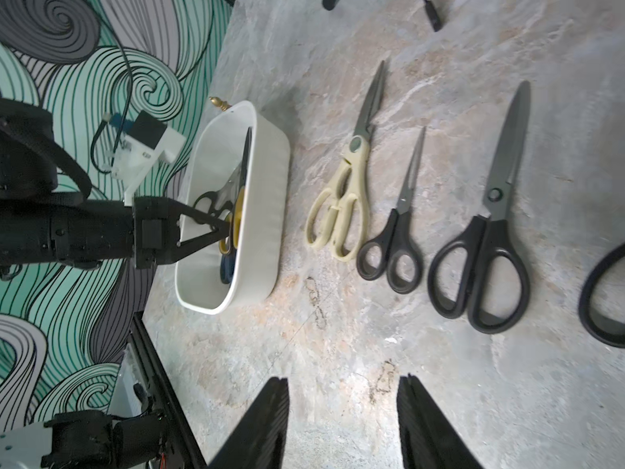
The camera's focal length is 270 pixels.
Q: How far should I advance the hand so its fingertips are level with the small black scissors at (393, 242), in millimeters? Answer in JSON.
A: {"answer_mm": 148}
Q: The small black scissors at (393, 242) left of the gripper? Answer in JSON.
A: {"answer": false}
